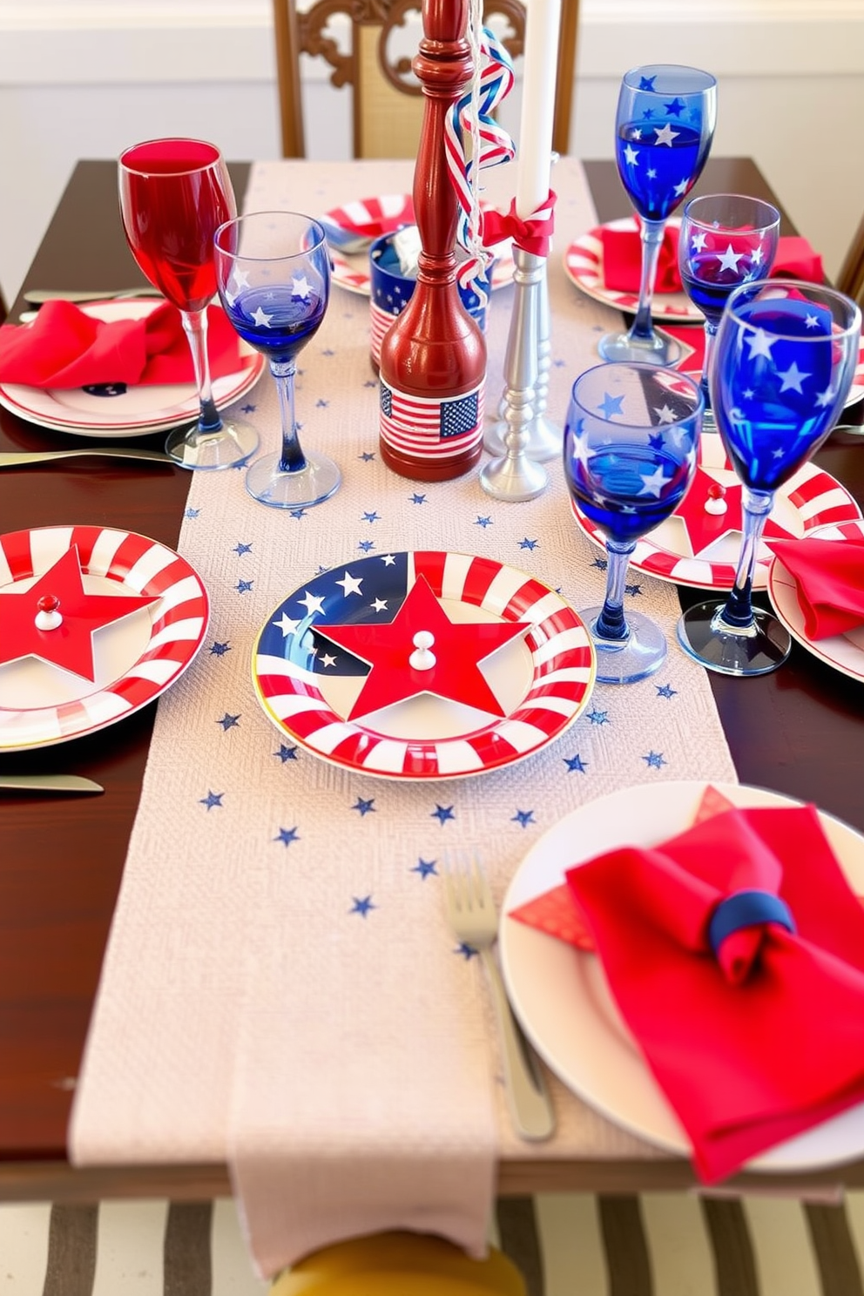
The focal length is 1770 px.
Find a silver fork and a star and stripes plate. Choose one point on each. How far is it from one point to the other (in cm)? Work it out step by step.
Silver fork: pixel (516, 1046), depth ≈ 91.5 cm
Star and stripes plate: pixel (424, 714), depth ≈ 108.9 cm
Gap in the image plane ≈ 17.2 cm
Depth gap = 108.9 - 91.5 = 17.4 cm
Distance = sqrt(gap in the image plane^2 + depth gap^2) = sqrt(17.2^2 + 17.4^2) = 24.5 cm
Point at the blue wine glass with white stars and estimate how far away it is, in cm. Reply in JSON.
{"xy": [629, 489], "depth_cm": 106.6}
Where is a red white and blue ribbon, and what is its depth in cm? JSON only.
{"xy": [478, 151], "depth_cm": 117.3}
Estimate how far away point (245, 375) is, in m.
1.39
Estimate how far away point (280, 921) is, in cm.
98.7
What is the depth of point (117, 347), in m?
1.36
